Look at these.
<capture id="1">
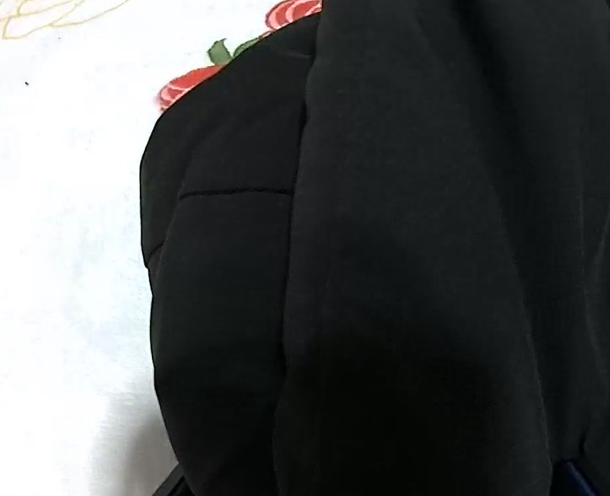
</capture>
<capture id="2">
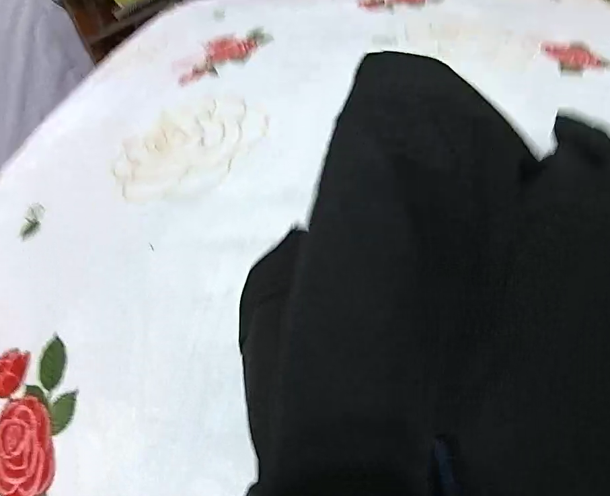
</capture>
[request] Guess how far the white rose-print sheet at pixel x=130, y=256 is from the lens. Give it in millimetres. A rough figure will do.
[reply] 322
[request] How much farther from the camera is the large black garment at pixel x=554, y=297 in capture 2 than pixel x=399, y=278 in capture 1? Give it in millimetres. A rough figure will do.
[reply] 93
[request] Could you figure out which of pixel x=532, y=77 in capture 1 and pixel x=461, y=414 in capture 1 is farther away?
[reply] pixel x=532, y=77 in capture 1
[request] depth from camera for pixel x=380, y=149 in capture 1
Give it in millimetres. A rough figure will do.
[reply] 80
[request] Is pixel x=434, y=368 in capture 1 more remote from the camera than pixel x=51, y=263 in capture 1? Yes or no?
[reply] No
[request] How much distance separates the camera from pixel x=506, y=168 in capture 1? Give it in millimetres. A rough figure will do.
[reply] 95
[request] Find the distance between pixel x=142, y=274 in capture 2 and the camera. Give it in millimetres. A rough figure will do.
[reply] 305
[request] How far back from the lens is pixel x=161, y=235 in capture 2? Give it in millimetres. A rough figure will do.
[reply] 331
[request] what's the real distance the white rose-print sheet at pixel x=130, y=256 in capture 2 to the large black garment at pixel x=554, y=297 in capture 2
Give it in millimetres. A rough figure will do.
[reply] 303
